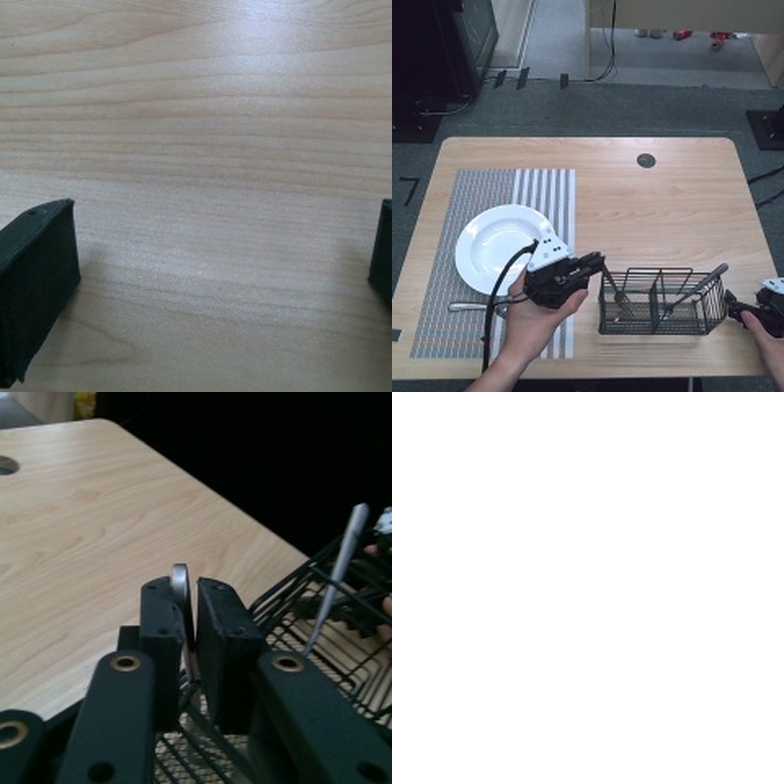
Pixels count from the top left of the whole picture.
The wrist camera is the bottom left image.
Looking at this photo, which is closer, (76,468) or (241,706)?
(241,706)

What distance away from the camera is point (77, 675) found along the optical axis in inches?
10.22

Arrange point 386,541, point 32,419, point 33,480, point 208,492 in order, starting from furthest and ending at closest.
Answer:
point 32,419 > point 208,492 > point 33,480 > point 386,541

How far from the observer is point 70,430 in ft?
1.755

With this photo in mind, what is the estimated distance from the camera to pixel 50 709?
235 mm

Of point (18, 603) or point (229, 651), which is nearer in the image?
point (229, 651)

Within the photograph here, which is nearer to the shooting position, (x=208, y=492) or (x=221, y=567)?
(x=221, y=567)

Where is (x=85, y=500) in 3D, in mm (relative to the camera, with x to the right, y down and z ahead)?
(-134, -106, 419)

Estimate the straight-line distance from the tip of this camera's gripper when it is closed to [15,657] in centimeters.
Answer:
19.6

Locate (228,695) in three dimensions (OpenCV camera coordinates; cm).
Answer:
(0.7, 2.4, 8.0)

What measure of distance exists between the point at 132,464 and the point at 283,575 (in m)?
0.270

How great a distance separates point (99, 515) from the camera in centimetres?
40.7

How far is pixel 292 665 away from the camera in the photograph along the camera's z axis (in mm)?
76

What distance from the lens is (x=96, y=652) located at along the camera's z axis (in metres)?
0.280

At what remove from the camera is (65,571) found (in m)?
0.330

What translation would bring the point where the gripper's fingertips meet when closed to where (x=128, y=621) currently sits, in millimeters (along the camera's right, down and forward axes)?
(-57, 22, 199)

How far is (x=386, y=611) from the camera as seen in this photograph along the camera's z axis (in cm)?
34.5

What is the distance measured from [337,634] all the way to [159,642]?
363mm

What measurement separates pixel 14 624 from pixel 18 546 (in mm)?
97

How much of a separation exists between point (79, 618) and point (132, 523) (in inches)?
6.33

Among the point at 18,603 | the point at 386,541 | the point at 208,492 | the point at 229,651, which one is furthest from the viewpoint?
the point at 208,492

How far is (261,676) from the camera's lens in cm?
7.1

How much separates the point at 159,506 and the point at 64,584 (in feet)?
0.625

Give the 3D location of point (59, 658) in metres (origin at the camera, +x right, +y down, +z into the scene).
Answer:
(-0.106, 0.055, 0.264)

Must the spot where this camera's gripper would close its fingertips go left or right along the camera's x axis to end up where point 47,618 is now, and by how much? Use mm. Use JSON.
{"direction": "left", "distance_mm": 120}

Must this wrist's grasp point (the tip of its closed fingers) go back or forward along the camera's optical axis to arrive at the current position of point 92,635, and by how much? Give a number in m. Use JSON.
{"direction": "forward", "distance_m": 0.175}

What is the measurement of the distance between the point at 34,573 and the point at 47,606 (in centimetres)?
4.1
